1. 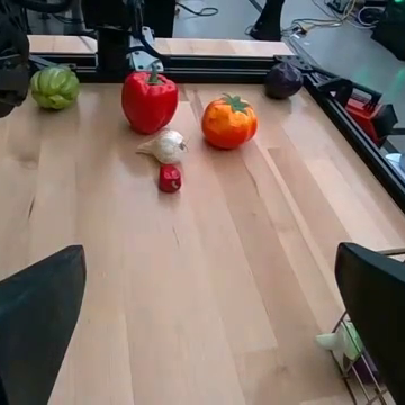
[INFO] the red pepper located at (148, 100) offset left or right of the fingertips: Left 4 cm
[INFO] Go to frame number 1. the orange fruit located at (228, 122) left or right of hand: Right
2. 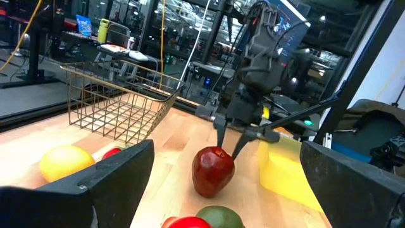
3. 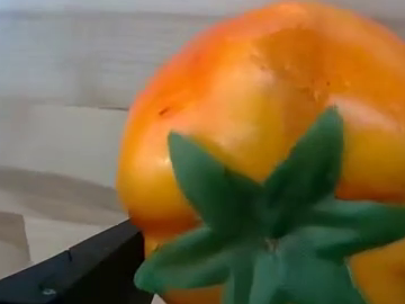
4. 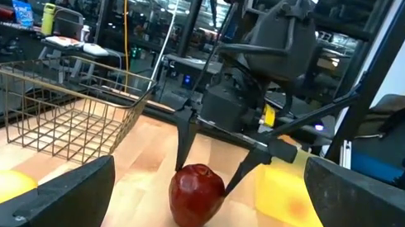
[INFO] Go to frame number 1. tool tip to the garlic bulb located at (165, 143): 39 cm
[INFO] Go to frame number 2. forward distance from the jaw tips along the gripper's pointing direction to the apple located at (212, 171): 19 cm
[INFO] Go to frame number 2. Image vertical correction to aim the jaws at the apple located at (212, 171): Down
